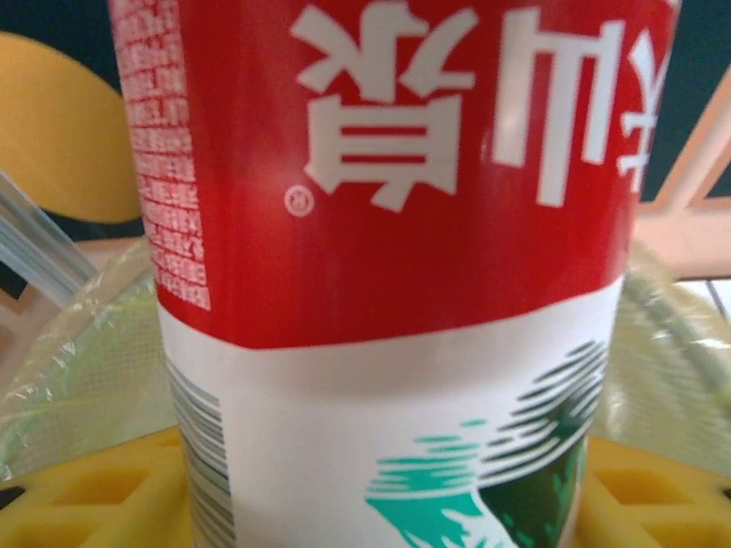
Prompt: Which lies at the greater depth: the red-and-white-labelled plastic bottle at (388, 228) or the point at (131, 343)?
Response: The point at (131, 343).

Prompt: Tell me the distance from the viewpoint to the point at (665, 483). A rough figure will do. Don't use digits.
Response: Seven centimetres.

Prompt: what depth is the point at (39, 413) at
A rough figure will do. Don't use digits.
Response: Seventeen centimetres.

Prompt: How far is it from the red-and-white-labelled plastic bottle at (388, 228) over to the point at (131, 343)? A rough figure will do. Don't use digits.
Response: Nineteen centimetres.

